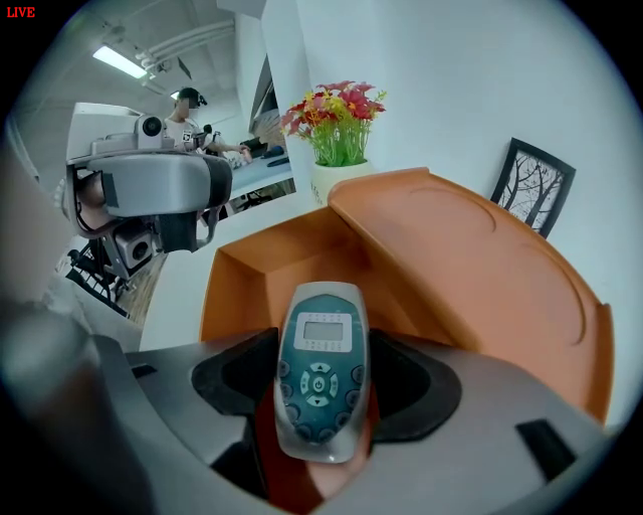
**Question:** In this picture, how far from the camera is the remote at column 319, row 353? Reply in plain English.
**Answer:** It's roughly 7.8 centimetres from the lens.

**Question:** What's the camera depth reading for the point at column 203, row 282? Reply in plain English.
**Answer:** The depth is 20.1 centimetres.

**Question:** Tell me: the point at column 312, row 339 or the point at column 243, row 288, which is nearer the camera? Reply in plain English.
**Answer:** Pretty sure it's the point at column 312, row 339.

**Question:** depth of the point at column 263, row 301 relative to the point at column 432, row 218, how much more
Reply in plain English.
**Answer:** Something like 4.1 centimetres.

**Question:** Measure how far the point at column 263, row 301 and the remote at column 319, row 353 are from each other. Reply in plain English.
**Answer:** The distance is about 8.8 centimetres.

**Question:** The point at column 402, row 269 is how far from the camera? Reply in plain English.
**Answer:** 8.0 centimetres.

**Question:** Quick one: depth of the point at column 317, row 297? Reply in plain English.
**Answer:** It's 9.9 centimetres away.

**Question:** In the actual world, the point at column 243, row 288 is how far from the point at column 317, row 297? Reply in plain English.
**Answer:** I'd say 9.5 centimetres.

